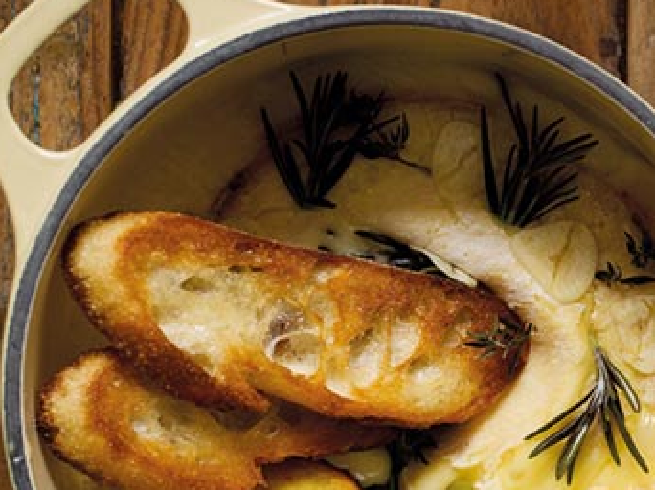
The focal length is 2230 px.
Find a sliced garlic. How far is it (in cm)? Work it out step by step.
Pixel: (558, 257)
Endpoints: (525, 228), (590, 284)
Size in the image = sqrt((590 - 525)**2 + (284 - 228)**2) = 86 px
Actual size ~ 2.3 cm
Depth = focal length * actual size / size in the image = 2230 * 2.3 / 86 = 59.6 cm
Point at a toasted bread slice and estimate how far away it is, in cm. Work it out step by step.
Pixel: (286, 320)
Endpoints: (64, 267), (512, 374)
Size in the image = sqrt((512 - 64)**2 + (374 - 267)**2) = 461 px
Actual size ~ 11.7 cm
Depth = focal length * actual size / size in the image = 2230 * 11.7 / 461 = 56.6 cm
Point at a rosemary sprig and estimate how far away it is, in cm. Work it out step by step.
Pixel: (531, 165)
Endpoints: (525, 224), (533, 104)
Size in the image = sqrt((533 - 525)**2 + (224 - 104)**2) = 120 px
Actual size ~ 3.3 cm
Depth = focal length * actual size / size in the image = 2230 * 3.3 / 120 = 61.3 cm
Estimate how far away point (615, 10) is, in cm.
63.1
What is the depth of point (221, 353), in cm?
56.1
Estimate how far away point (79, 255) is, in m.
0.55
